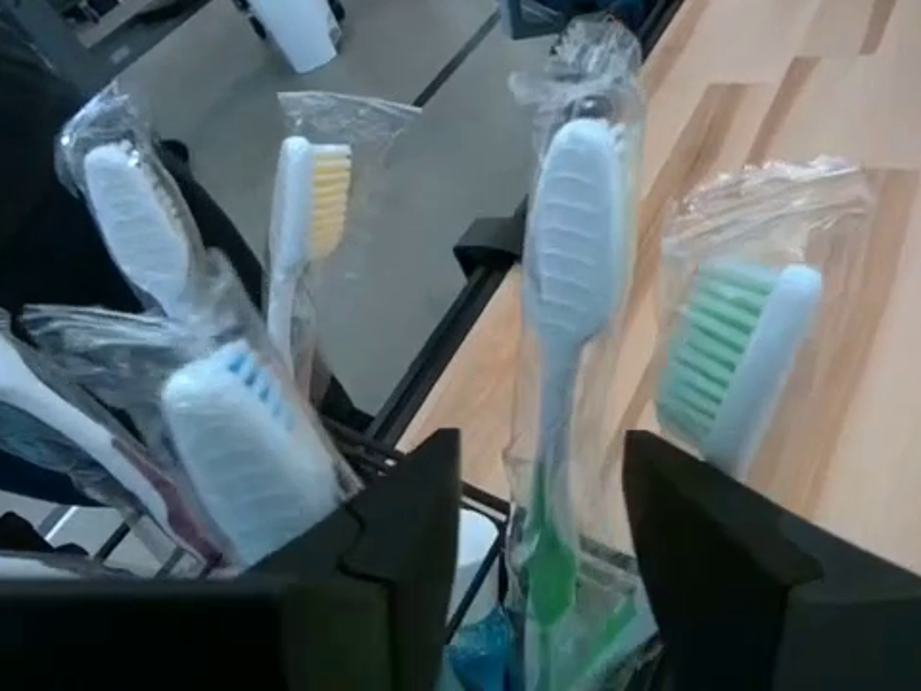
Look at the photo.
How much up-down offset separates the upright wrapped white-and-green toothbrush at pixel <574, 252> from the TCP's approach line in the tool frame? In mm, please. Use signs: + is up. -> 36
